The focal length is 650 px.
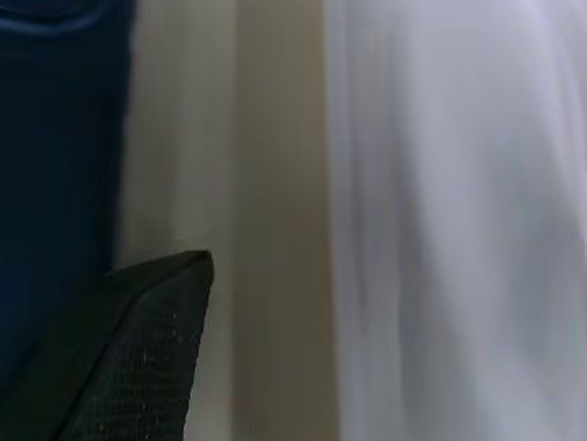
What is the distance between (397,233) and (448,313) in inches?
0.70

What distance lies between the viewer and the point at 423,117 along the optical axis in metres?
0.127

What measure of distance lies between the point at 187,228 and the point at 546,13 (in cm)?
10.7

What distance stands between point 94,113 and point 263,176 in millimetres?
31

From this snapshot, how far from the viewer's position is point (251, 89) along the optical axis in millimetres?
118

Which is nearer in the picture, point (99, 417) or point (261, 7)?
point (99, 417)

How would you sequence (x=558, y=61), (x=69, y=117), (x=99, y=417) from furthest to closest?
(x=558, y=61), (x=69, y=117), (x=99, y=417)

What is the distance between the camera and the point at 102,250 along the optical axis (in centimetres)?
9.4

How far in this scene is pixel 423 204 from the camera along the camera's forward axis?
12.2 cm

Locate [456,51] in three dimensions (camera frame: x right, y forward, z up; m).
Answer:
(0.036, 0.138, 0.037)

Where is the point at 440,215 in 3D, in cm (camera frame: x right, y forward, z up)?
(2.8, 12.3, 0.1)

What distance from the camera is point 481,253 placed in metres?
0.125

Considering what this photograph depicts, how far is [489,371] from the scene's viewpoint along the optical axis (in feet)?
0.391

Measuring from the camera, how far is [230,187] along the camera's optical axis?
11.3 centimetres

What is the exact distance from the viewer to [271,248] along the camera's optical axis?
4.42 inches

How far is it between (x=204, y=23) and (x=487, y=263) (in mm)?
70

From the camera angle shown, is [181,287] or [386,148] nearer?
[181,287]

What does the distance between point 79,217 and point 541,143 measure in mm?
98

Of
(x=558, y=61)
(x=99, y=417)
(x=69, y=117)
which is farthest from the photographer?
(x=558, y=61)

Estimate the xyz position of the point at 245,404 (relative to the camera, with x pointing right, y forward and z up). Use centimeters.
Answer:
(-0.7, 10.4, -2.9)

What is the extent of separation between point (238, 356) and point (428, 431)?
36 millimetres

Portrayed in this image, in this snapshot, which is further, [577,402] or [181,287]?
[577,402]

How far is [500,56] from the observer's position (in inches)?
5.57
